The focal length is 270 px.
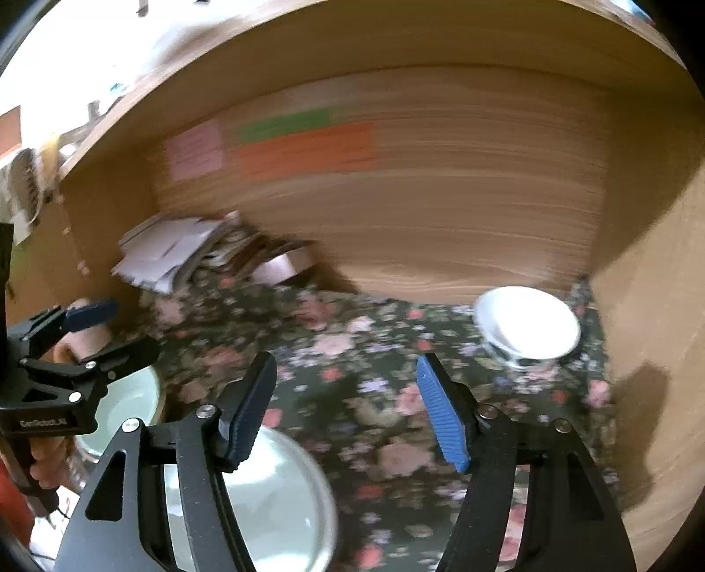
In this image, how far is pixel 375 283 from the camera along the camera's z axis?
419mm

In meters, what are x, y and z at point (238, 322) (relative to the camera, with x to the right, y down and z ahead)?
(-0.165, 0.047, 0.396)

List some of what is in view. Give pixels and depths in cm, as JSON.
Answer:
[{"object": "small white bowl", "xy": [527, 328], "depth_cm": 31.6}]

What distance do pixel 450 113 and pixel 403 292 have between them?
0.264 m

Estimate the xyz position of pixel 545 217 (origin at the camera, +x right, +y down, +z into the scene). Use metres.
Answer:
(0.257, -0.096, 0.271)

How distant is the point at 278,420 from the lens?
0.267 m

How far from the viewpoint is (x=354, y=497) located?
18.6 cm

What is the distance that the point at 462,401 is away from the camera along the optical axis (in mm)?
78

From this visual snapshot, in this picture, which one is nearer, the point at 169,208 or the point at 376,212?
the point at 376,212

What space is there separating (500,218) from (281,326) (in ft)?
1.120

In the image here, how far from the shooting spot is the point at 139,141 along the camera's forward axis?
32.2cm

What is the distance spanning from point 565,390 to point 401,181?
1.080 ft

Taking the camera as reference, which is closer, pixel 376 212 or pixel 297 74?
pixel 297 74

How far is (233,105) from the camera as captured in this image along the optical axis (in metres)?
0.307

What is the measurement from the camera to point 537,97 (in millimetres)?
188

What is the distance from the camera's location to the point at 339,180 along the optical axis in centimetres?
34.1

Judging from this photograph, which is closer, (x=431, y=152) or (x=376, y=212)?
(x=431, y=152)

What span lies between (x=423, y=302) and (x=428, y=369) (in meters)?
0.317
